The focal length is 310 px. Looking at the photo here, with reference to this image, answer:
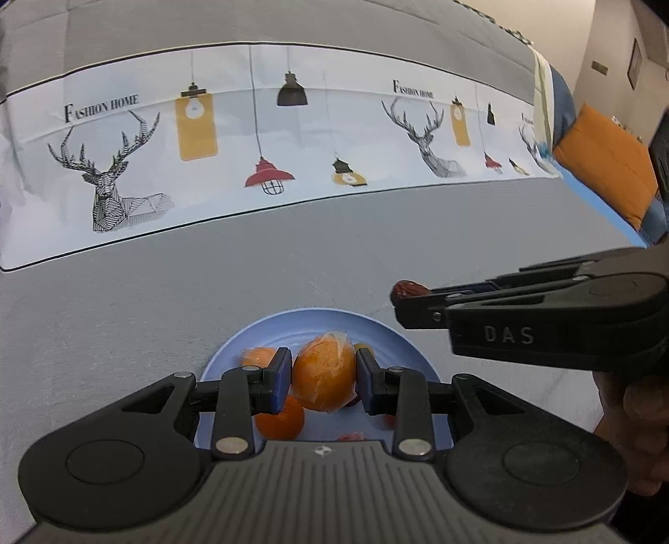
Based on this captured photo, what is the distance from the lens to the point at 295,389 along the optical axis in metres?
0.145

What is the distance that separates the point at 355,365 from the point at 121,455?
114 mm

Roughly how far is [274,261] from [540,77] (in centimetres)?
120.9

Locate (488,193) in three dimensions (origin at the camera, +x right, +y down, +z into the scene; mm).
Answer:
(354, -188, 591)

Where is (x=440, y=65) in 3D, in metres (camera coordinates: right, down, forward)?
(0.278, -0.515, 0.578)

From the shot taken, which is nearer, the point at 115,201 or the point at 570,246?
the point at 115,201

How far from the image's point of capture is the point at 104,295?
27.2 centimetres

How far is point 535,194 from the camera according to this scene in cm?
66.7

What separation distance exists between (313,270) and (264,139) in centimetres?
26.2

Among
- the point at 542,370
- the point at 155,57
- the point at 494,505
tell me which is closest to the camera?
the point at 494,505

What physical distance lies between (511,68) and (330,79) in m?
0.698

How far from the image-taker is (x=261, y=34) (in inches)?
15.49

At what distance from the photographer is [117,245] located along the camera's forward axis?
32.5 centimetres

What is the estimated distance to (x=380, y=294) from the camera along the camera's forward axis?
33.6 cm

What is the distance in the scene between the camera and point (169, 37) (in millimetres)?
327

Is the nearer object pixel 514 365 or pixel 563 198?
pixel 514 365

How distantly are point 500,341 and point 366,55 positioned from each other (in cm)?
61.5

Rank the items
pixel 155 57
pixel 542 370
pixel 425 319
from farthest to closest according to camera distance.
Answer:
1. pixel 155 57
2. pixel 542 370
3. pixel 425 319

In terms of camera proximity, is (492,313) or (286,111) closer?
(492,313)

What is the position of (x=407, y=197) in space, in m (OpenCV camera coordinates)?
(0.141, -0.141, 0.504)

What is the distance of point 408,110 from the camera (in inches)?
22.92

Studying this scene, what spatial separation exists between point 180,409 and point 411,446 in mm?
60

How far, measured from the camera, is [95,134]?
0.338 m
